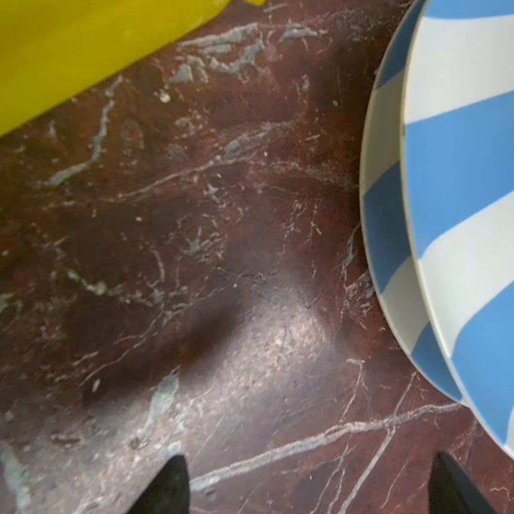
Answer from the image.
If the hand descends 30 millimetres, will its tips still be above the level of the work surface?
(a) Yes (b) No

(a) Yes

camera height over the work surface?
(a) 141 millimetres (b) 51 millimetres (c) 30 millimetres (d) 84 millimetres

(a) 141 millimetres

